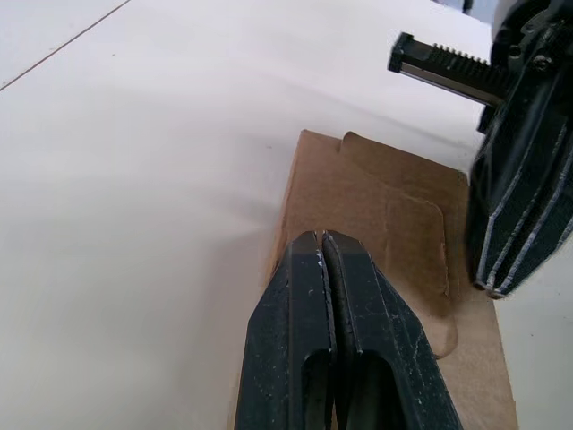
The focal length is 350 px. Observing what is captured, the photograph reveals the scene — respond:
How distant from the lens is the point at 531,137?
0.091 m

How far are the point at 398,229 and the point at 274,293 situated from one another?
2.33 inches

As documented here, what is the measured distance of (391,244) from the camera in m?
0.109

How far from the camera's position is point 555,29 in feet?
0.323

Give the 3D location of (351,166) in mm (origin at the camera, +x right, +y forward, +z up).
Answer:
(23, 125, 17)

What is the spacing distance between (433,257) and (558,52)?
6.7cm

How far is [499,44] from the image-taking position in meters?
0.134

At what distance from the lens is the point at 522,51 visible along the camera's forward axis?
0.376 ft

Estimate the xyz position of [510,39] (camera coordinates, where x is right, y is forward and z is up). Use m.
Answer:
(0.083, 0.129, 0.065)

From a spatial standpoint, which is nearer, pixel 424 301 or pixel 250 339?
pixel 250 339

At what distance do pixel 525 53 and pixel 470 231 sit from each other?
0.208 feet

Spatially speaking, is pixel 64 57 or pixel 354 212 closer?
pixel 354 212

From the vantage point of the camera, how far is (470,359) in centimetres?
9.2

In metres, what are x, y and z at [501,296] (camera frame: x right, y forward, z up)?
(0.052, 0.084, -0.020)

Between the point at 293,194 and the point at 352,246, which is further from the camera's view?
the point at 293,194

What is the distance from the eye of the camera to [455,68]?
140mm

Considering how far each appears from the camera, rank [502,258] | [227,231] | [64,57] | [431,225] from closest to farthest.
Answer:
[502,258], [431,225], [227,231], [64,57]

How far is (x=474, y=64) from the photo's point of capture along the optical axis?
138 mm

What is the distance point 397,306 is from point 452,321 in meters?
0.043

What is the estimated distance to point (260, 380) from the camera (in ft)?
0.179

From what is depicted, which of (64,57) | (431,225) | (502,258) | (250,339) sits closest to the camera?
(250,339)

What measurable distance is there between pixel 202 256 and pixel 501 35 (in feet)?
0.494
